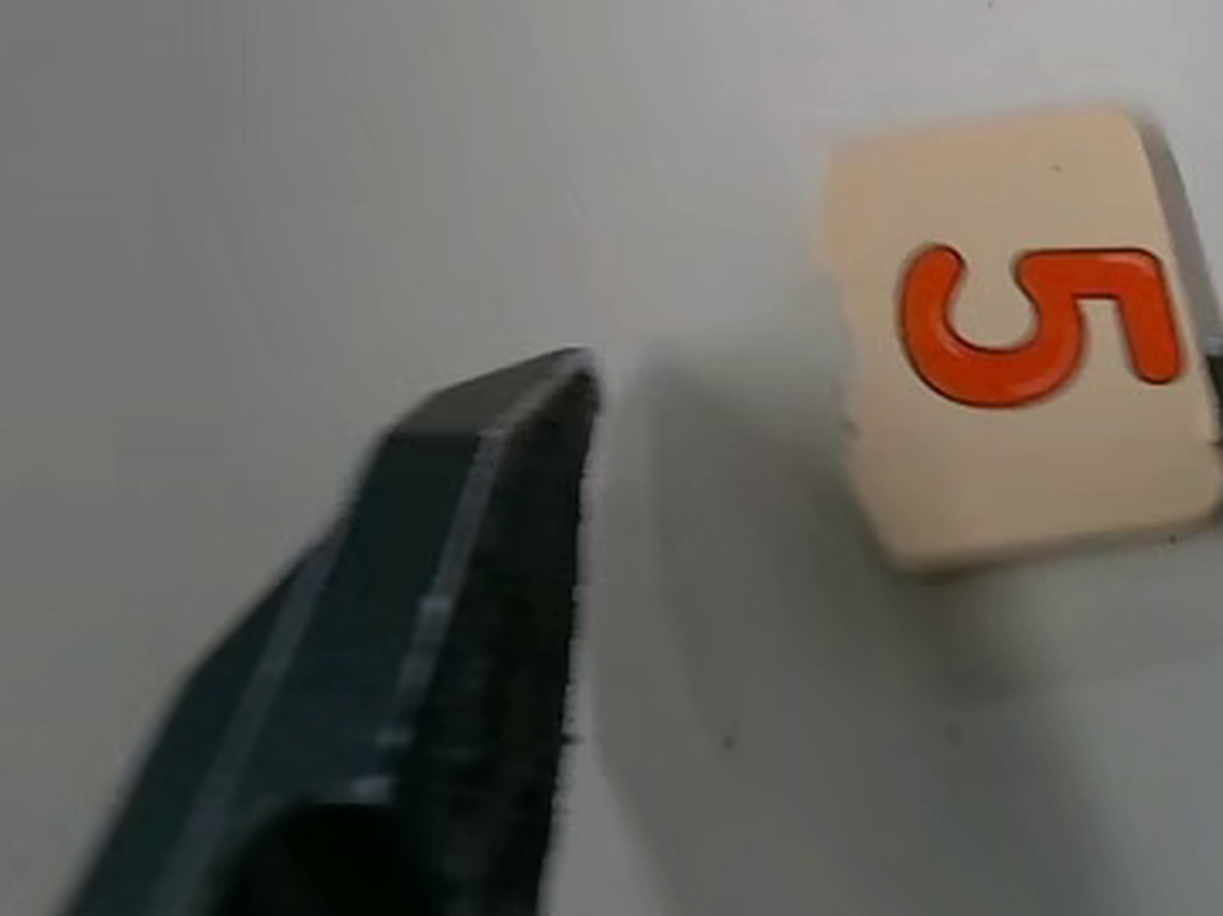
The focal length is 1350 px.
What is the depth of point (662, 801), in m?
0.099
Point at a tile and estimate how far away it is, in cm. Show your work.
Location: (1030, 406)
Edges: (976, 124), (1053, 546)
Apparent size = √((1053 - 976)² + (546 - 124)²) = 429 px
Real size ≈ 3.7 cm
Distance from the camera = focal length · real size / apparent size = 1350 · 3.7 / 429 = 11.6 cm
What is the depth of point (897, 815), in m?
0.097
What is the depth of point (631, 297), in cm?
11.5
